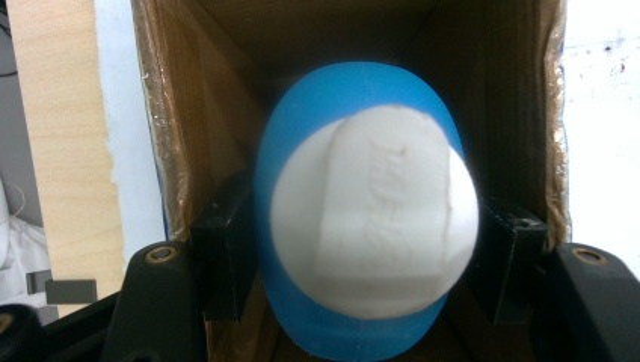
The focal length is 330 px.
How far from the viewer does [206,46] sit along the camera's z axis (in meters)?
0.091

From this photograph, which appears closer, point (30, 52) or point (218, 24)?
point (218, 24)

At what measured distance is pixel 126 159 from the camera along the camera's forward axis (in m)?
0.258

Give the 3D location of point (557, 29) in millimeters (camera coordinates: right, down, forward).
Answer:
(55, -35, 76)

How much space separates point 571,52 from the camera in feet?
0.753

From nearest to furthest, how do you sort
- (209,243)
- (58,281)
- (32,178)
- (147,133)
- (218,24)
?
(209,243) → (218,24) → (147,133) → (58,281) → (32,178)

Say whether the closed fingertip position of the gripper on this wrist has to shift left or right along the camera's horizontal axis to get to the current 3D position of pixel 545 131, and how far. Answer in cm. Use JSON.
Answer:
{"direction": "right", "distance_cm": 4.7}

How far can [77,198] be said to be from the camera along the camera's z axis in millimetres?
270

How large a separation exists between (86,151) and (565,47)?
373 millimetres

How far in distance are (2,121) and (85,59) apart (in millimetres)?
1012

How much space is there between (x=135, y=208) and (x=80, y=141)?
0.074 m

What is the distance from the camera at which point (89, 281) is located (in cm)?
27.3

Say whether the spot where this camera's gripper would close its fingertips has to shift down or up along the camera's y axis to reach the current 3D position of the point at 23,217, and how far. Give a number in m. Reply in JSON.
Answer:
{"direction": "down", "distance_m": 0.098}

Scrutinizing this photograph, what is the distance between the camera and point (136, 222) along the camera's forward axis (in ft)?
0.856

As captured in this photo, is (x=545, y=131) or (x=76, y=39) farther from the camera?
(x=76, y=39)

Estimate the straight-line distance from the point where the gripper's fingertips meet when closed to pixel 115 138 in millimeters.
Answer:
228

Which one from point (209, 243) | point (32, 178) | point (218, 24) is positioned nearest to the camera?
point (209, 243)

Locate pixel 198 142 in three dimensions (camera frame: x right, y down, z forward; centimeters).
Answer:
(-3.1, -1.0, 8.4)

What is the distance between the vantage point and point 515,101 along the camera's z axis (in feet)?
0.301

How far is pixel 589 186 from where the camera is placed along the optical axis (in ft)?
0.771

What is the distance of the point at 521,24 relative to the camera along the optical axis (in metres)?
0.085

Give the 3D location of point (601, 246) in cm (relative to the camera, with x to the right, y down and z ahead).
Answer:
(20.6, 4.8, 23.8)

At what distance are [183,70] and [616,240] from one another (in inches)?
11.94

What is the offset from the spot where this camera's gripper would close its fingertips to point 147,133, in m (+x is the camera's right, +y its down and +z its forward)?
(-0.145, -0.045, 0.142)

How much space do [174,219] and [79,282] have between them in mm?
274

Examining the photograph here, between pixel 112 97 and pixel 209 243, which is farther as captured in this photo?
pixel 112 97

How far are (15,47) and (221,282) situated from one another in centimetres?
32.7
